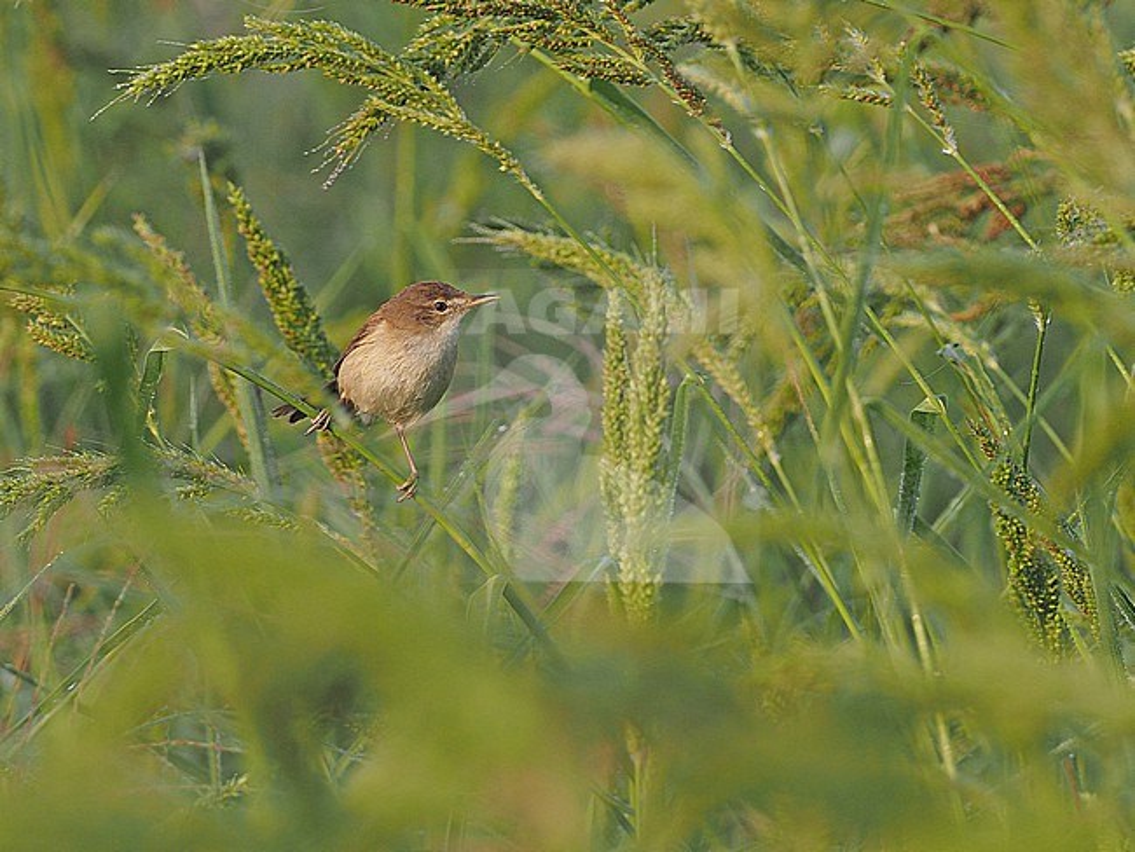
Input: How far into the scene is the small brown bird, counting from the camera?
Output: That's 99.1 centimetres.
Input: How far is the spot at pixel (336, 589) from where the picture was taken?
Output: It's about 42.6 centimetres away.
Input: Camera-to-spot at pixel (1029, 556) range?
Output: About 62.9 centimetres from the camera.
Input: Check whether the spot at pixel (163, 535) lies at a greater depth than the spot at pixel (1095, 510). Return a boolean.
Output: false
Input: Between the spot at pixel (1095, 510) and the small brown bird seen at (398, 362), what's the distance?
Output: ~43.6 centimetres
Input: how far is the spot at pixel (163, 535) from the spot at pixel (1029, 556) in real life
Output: About 28.6 centimetres, straight-line.
